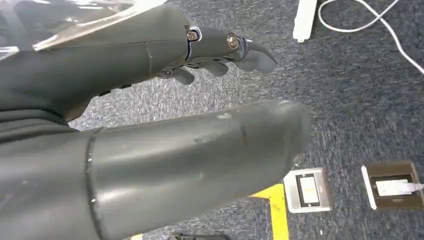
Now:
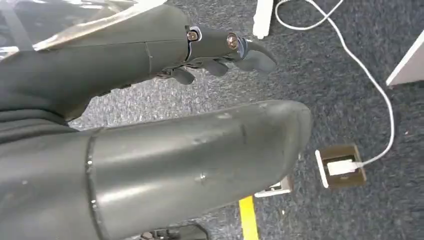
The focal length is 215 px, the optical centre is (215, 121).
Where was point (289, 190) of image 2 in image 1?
[329, 208]
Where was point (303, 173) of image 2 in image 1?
[346, 190]
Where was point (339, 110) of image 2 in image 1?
[392, 121]
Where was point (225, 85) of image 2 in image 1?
[260, 91]
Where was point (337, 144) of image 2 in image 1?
[389, 161]
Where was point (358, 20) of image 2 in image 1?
[418, 20]
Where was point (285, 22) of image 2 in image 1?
[329, 24]
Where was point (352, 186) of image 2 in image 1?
[407, 211]
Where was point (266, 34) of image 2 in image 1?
[307, 37]
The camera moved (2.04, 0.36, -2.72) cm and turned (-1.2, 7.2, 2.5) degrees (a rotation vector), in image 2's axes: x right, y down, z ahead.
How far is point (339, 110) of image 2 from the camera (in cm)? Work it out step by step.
In image 1: (392, 121)
Lens distortion: small
Corrected for the turn = (392, 121) rotated by (1.2, -7.2, -2.5) degrees = (351, 110)
Parallax in x = 351 - 339 = 12 px
Pixels from centre = 351 - 215 = 136 px
Depth = (focal length * move right - pixels from centre * move ahead) / parallax = (215 * 2.04 - 136 * (-2.72)) / 12 = (438.6 - (-369.92)) / 12 = 808.52 / 12 = 67.4 cm
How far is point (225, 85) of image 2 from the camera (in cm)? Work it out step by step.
In image 1: (260, 91)
Lens distortion: small
Corrected for the turn = (260, 91) rotated by (1.2, -7.2, -2.5) degrees = (231, 86)
Parallax in x = 231 - 225 = 6 px, too small to triangulate
Depth by eye ≈ 75.3 cm
